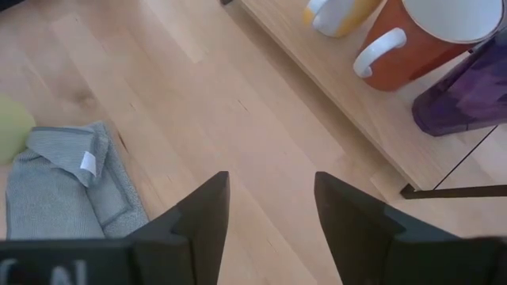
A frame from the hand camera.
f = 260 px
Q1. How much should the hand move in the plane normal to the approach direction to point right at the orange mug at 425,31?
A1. 140 millimetres right; 69 millimetres up

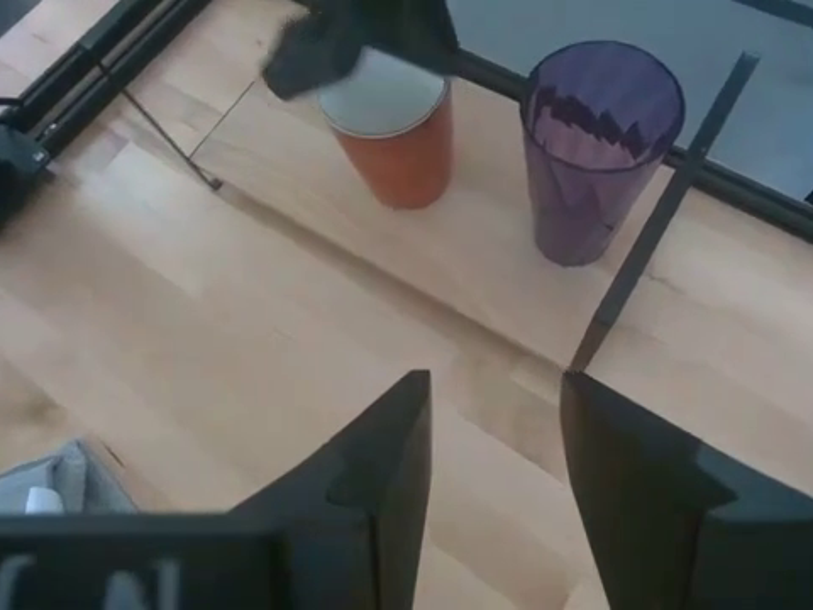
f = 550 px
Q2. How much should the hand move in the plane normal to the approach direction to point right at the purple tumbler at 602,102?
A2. 81 millimetres right; 55 millimetres up

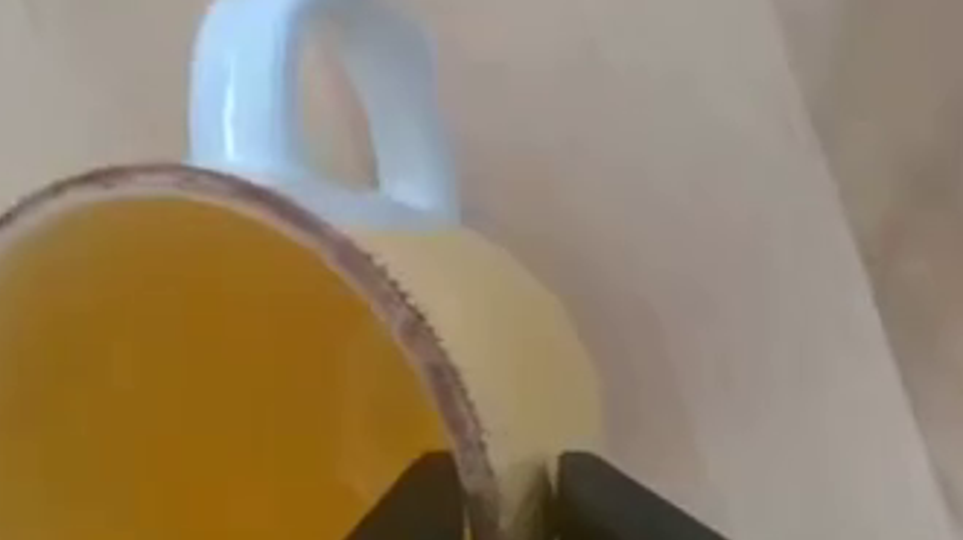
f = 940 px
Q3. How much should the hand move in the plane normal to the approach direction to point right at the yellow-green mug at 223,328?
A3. 35 millimetres left; 16 millimetres up

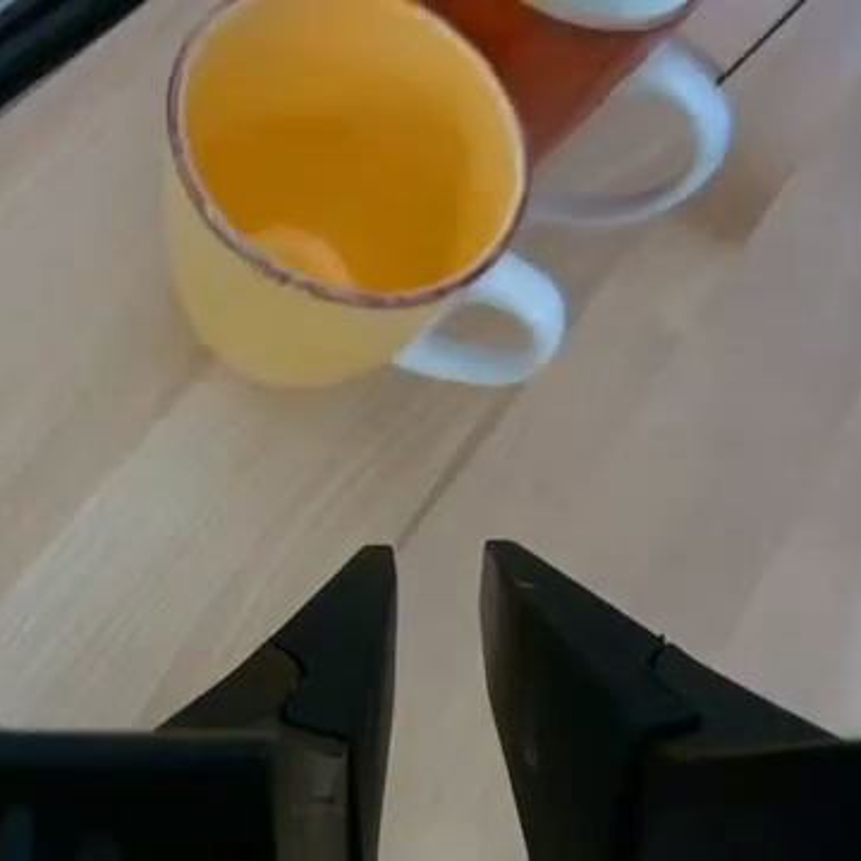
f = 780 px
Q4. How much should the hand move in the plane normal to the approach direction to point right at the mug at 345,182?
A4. 12 millimetres left; 48 millimetres up

